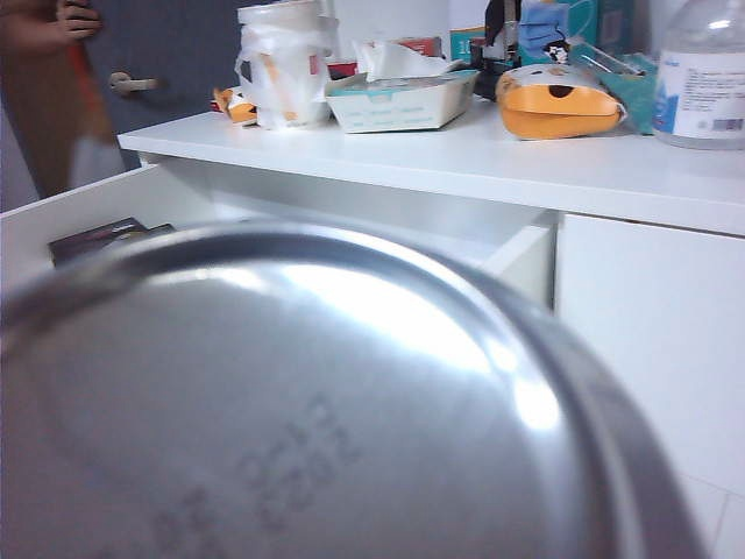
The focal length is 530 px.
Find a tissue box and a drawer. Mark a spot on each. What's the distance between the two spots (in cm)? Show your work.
Tissue box: pixel (404, 104), depth ≈ 50.6 cm
Drawer: pixel (505, 239), depth ≈ 41.1 cm
Offset in the image plane ≈ 15.5 cm
Depth offset = 50.6 - 41.1 = 9.5 cm
Total distance = sqrt(offset in the image plane^2 + depth offset^2) = sqrt(15.5^2 + 9.5^2) = 18.2 cm
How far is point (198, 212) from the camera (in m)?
0.746
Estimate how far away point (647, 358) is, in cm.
36.2
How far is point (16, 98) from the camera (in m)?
1.507
